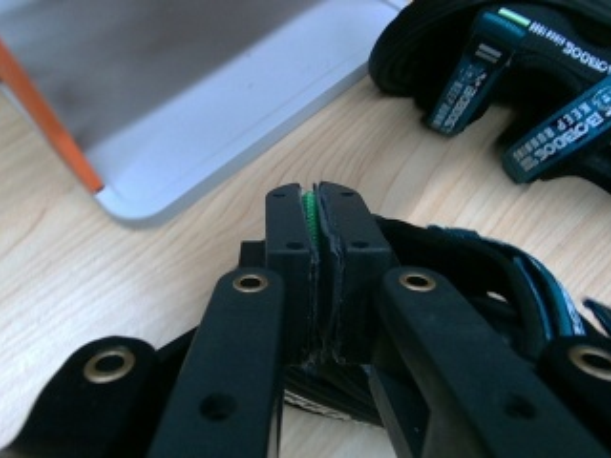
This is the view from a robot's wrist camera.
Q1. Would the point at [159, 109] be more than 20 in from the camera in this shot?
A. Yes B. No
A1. B

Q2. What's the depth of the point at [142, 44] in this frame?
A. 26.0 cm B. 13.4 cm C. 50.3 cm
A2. A

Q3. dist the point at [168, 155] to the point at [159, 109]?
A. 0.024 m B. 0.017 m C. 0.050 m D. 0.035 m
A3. D

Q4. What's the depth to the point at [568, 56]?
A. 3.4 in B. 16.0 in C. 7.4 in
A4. C

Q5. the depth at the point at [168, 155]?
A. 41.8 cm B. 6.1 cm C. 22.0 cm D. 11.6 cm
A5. C

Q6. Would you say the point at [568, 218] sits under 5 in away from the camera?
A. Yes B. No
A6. B

